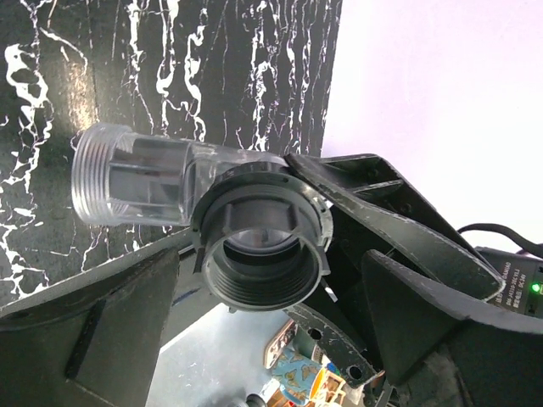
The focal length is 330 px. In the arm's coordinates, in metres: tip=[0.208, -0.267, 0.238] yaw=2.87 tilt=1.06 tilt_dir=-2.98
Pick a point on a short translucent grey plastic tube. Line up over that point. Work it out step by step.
Short translucent grey plastic tube: pixel (132, 177)
Spot straight below the gripper: (182, 216)
Offset right in the image ≈ -0.012 m
Offset up in the image ≈ 0.022 m
Image right, in the arm's axes = (cos(yaw), sin(yaw)) = (cos(2.87), sin(2.87)) = (-0.963, 0.268)
Image up, in the arm's axes = (-sin(yaw), cos(yaw)) = (-0.268, -0.963)
Move = offset right × image right + offset up × image up = -0.012 × (-0.963, 0.268) + 0.022 × (-0.268, -0.963) = (0.006, -0.024) m
New position = tip + move = (0.208, -0.267) + (0.006, -0.024) = (0.214, -0.291) m
Length of the move = √(0.006² + (-0.024)²) = 0.025 m
Already lined up (within 0.02 m)? 0.025 ≥ 0.02, so no
